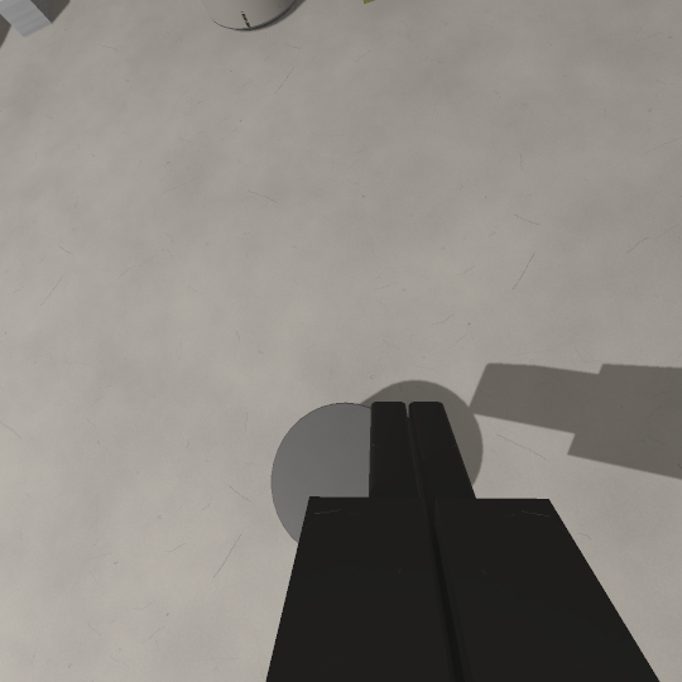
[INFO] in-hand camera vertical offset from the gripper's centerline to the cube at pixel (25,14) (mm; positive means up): 197
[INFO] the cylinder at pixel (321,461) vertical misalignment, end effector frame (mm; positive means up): -19
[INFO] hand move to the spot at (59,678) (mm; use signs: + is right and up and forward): [-142, -121, 7]
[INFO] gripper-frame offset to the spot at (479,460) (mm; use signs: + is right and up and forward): [31, -28, 27]
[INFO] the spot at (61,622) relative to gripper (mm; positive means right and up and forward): [-146, -104, 19]
